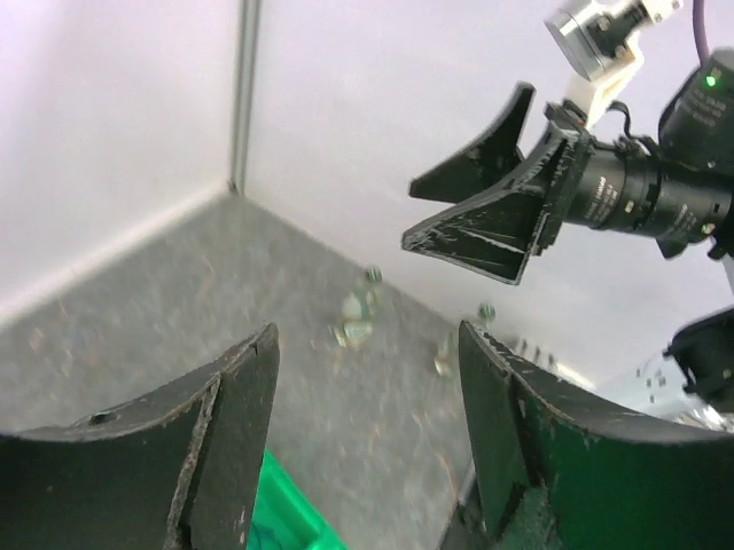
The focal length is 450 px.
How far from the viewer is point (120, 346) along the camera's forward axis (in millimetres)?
692

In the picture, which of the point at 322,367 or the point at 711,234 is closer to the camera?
the point at 711,234

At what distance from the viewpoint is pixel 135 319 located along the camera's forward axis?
731mm

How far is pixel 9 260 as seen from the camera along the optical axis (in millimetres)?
653

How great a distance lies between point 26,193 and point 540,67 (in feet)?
2.48

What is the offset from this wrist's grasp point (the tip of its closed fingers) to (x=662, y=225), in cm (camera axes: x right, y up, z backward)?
(19.5, 5.4, -14.9)

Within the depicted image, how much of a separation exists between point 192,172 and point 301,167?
22.1 cm

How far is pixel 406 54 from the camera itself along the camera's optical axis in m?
0.73

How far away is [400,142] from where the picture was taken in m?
0.82

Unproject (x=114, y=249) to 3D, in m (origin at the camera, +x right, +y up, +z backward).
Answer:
(-0.473, 0.049, -0.812)

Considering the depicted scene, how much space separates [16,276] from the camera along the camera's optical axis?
675mm

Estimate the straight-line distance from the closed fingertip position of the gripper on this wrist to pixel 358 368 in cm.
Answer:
64.9

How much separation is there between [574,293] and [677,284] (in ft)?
0.53

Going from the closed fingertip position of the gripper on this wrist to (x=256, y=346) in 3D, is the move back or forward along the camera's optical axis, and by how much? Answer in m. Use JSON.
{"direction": "back", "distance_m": 0.028}

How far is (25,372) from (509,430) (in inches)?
29.58

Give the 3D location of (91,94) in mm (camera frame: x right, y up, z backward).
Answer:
(-407, 261, -640)

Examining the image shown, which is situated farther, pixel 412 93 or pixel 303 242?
pixel 303 242

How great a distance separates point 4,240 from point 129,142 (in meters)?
0.23

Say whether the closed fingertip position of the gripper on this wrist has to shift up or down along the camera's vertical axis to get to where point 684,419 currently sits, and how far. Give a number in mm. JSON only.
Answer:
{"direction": "down", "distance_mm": 141}

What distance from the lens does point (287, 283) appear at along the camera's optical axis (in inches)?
34.37

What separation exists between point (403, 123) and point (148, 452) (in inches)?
31.32

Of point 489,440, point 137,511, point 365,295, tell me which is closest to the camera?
point 137,511

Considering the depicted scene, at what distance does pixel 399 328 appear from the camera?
0.87 metres

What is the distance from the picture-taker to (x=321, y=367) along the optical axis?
764 mm

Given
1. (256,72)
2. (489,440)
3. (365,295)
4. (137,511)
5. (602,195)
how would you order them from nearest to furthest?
(137,511), (489,440), (602,195), (365,295), (256,72)

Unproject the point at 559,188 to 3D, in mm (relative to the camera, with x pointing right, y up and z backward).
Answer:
(106, 50, -258)

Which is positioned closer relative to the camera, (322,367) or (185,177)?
(322,367)
